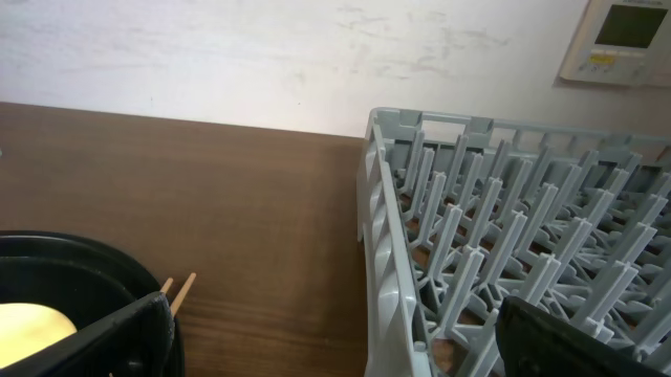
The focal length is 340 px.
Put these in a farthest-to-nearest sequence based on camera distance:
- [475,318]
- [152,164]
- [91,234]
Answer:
[152,164], [91,234], [475,318]

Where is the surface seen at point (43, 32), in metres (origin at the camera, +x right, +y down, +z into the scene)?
(-0.473, -0.253, 0.553)

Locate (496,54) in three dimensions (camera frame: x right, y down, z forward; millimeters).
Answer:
(260, -210, 535)

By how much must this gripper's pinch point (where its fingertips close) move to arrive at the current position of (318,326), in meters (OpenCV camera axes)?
(-0.012, 0.080, 0.185)

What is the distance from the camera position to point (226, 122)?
618 millimetres

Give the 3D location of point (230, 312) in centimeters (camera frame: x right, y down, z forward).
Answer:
(-8.5, 10.5, 28.3)

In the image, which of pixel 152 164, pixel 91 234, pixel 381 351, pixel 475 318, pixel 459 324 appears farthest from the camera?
pixel 152 164

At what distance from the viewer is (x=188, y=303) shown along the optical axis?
28.7 centimetres

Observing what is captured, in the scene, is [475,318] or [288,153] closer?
[475,318]

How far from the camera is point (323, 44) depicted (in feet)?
1.773

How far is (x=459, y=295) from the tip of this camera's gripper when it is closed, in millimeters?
192

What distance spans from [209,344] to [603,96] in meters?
0.680

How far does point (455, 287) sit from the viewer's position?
25.1 cm

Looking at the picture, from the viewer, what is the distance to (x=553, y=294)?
30.4cm

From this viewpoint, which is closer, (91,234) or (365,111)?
(91,234)

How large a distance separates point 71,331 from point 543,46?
65.9cm

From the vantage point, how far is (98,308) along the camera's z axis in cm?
26.9

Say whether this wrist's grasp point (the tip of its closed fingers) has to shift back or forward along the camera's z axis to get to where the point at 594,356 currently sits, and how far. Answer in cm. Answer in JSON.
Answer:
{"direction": "back", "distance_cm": 3.3}

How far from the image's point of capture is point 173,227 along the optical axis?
14.48 inches

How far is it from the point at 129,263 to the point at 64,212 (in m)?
0.154

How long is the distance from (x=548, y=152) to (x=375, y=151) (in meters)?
0.244

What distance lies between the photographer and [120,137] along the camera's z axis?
54.0 centimetres

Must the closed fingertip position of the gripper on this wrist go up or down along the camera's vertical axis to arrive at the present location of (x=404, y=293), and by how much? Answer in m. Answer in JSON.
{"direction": "down", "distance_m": 0.022}

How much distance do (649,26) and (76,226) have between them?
799mm

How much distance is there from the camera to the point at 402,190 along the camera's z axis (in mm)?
458

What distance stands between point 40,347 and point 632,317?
460 millimetres

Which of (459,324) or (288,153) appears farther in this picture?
(288,153)
